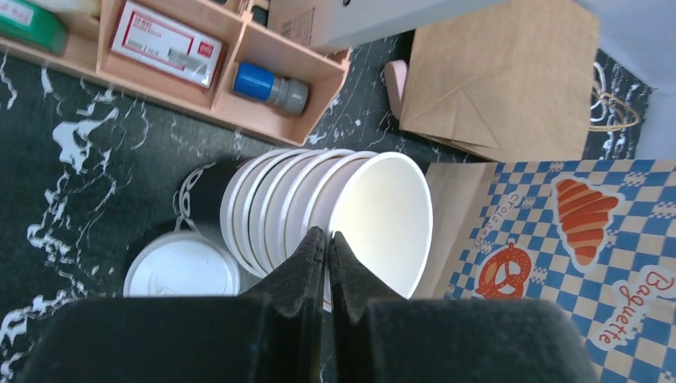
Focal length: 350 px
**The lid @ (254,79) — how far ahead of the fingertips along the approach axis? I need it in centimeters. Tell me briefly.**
18.4 centimeters.

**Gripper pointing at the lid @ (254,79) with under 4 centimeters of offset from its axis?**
No.

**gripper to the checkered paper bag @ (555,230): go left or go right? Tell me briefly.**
Right, no doubt.

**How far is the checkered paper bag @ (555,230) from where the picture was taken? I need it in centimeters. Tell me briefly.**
It's roughly 25.4 centimeters from the lens.

